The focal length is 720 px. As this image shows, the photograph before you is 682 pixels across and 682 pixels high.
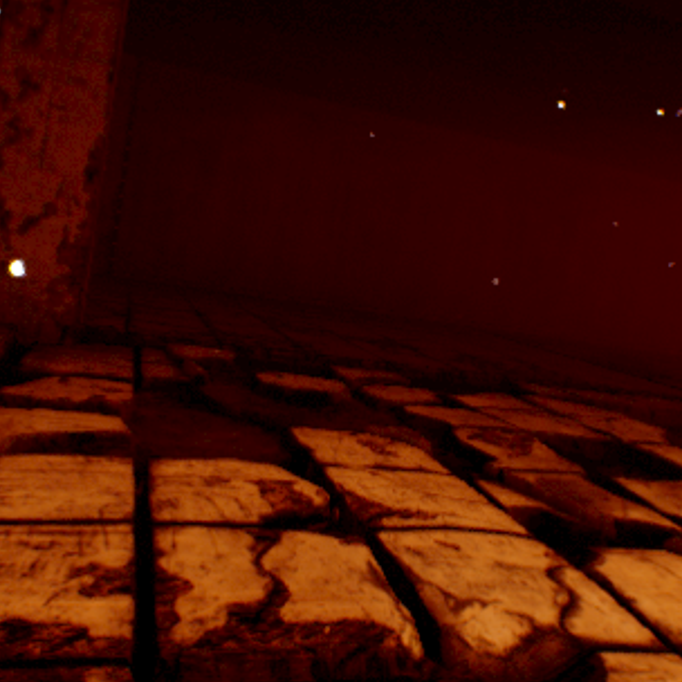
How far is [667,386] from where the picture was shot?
19.9 feet

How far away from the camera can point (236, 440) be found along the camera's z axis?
291 cm

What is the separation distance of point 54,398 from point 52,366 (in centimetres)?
54

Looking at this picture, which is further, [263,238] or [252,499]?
[263,238]

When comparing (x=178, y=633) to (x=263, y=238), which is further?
(x=263, y=238)

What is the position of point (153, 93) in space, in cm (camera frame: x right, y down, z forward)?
(-227, -303, 863)

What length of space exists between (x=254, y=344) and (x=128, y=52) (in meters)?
5.40

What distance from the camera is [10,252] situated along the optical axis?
3914 mm

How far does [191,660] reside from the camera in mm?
1292

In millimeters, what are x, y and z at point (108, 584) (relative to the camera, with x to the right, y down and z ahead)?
(-454, 472, 1457)

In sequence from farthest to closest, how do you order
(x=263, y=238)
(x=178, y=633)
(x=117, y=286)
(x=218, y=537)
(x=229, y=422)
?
1. (x=263, y=238)
2. (x=117, y=286)
3. (x=229, y=422)
4. (x=218, y=537)
5. (x=178, y=633)

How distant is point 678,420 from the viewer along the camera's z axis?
4.96 metres

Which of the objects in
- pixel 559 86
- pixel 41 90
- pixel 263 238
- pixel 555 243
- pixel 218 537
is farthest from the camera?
pixel 555 243

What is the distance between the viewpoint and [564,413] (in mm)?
4067

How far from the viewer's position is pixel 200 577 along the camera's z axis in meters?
1.53

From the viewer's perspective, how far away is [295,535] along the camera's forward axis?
182 cm

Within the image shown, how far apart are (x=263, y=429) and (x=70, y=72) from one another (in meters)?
2.26

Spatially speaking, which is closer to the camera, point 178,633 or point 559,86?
point 178,633

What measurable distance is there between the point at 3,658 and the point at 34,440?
131 centimetres

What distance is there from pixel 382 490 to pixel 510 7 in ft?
13.8

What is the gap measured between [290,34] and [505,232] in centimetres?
475

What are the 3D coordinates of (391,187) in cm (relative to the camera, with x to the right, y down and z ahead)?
(69, -211, 962)

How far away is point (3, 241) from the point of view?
12.8 ft
